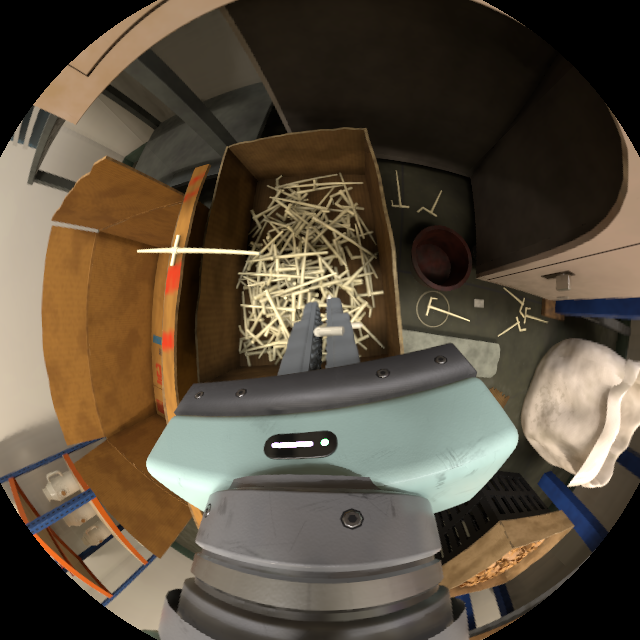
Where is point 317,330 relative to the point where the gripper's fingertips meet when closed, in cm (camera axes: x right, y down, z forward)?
(-0.6, 1.2, -6.4)

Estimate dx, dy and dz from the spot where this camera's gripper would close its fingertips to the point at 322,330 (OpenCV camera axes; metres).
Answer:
(-0.003, 0.012, -0.065)

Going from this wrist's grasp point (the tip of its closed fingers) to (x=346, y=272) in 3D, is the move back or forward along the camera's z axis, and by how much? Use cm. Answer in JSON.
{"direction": "forward", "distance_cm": 22.3}

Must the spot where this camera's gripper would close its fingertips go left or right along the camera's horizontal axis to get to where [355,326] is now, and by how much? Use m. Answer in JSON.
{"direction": "right", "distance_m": 0.031}

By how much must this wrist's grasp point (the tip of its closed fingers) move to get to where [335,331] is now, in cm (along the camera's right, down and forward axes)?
(0.4, 1.3, -6.9)

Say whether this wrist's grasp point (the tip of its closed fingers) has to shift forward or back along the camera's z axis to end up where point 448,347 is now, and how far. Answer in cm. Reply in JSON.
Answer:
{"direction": "back", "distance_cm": 11.7}

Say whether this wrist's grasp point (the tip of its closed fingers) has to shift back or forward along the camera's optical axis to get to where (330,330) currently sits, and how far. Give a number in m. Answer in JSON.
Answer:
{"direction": "back", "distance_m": 0.067}

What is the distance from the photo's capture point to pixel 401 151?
17.48 inches

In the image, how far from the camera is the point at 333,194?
0.42m

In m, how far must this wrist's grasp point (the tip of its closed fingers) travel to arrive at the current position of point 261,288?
0.25

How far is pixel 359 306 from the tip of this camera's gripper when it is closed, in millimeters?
241

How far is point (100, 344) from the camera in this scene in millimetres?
519

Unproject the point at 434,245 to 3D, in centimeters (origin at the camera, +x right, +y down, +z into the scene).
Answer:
(35.1, -22.8, 57.2)

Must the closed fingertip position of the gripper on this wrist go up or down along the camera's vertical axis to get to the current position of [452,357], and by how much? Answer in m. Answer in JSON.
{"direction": "down", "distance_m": 0.019}

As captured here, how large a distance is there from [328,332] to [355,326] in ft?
0.33

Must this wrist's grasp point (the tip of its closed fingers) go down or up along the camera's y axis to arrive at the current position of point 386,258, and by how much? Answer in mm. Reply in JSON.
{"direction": "up", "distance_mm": 91}

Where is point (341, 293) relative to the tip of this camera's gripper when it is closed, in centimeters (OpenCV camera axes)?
(4.0, -4.8, 25.5)

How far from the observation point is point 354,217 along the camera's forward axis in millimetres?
428

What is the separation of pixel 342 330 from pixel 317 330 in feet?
0.05
